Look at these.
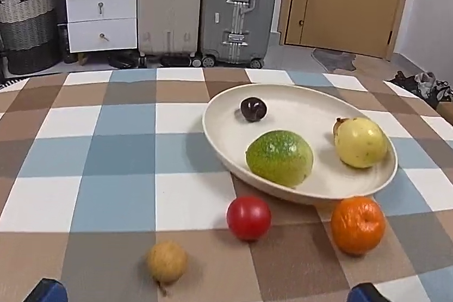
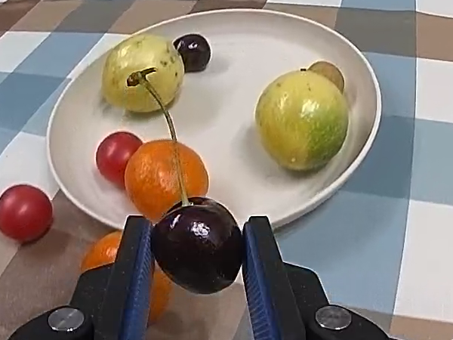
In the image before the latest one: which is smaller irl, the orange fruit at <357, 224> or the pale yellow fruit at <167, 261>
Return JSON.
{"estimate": "pale yellow fruit"}
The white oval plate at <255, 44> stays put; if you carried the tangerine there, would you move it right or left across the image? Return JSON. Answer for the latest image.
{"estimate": "right"}
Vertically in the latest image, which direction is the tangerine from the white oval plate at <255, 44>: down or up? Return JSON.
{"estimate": "down"}
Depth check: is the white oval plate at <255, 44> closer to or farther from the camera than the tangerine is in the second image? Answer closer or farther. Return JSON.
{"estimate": "farther"}
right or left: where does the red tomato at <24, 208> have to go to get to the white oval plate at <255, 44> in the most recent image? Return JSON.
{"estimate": "right"}
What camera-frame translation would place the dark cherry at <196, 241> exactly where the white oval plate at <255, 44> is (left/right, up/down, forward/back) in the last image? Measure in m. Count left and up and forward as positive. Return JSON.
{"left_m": -0.043, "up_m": 0.083, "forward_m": 0.221}
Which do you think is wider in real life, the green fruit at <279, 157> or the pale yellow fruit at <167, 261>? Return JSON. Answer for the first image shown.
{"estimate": "green fruit"}
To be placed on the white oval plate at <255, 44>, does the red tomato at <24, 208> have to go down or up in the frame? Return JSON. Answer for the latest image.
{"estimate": "up"}
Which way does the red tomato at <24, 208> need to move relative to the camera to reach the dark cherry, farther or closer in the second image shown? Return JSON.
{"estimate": "closer"}
